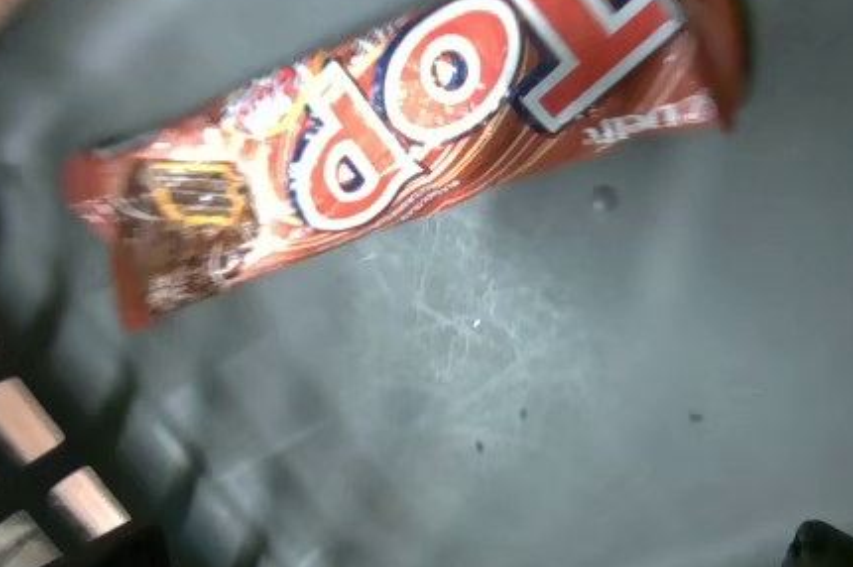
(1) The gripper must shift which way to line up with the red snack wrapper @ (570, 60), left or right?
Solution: Right
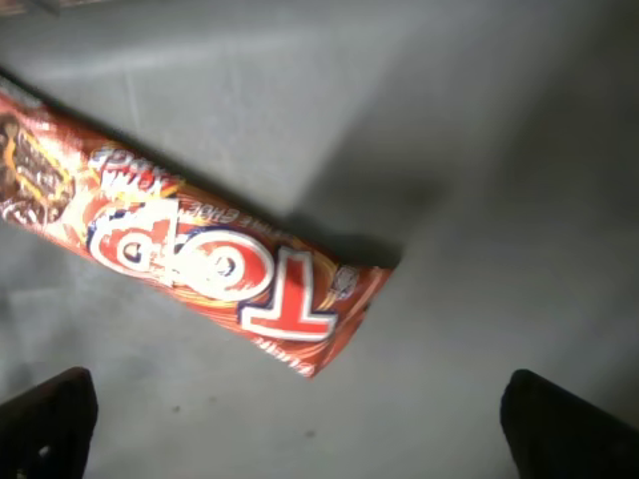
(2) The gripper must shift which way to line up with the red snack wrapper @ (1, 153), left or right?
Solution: Left
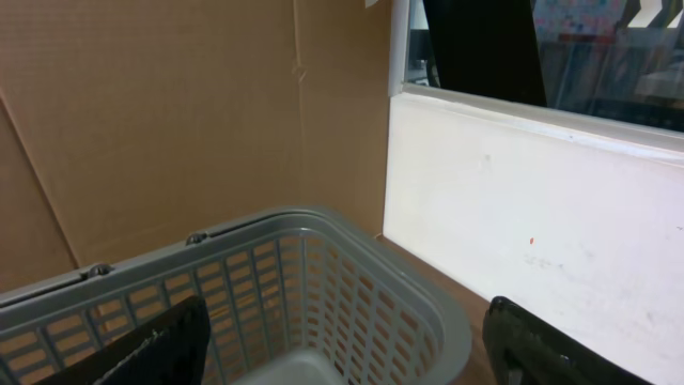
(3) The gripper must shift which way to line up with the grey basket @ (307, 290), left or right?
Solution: Left
